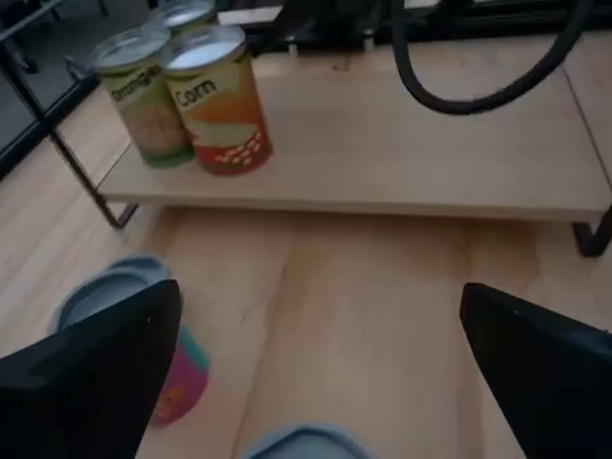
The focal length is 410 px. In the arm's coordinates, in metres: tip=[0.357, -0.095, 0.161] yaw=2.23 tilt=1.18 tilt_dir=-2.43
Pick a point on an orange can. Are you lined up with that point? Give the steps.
Orange can: pixel (205, 61)
Going straight down, the gripper lands at: (344, 428)
Gap right in the image: about -0.072 m
Gap up in the image: about 0.220 m
Image right, in the arm's axes = (cos(yaw), sin(yaw)) = (cos(2.23), sin(2.23)) = (-0.612, 0.790)
Image up, in the arm's axes = (-sin(yaw), cos(yaw)) = (-0.790, -0.612)
Move = gap right * image right + gap up * image up = -0.072 * (-0.612, 0.790) + 0.220 * (-0.790, -0.612) = (-0.130, -0.192) m
New position = tip + move = (0.357, -0.095) + (-0.130, -0.192) = (0.227, -0.287) m
Length of the move = sqrt((-0.130)^2 + (-0.192)^2) = 0.232 m
Lined up (within 0.02 m)? 0.232 >= 0.02, so no
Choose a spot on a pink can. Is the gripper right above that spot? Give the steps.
Pink can: pixel (189, 374)
Going straight down, the gripper lands at: (344, 428)
Gap right in the image: about -0.092 m
Gap up in the image: about 0.059 m
Image right, in the arm's axes = (cos(yaw), sin(yaw)) = (cos(2.23), sin(2.23)) = (-0.612, 0.790)
Image up, in the arm's axes = (-sin(yaw), cos(yaw)) = (-0.790, -0.612)
Move = gap right * image right + gap up * image up = -0.092 * (-0.612, 0.790) + 0.059 * (-0.790, -0.612) = (0.010, -0.109) m
New position = tip + move = (0.357, -0.095) + (0.010, -0.109) = (0.367, -0.204) m
Length of the move = sqrt(0.010^2 + (-0.109)^2) = 0.109 m
Lined up (within 0.02 m)? 0.109 >= 0.02, so no
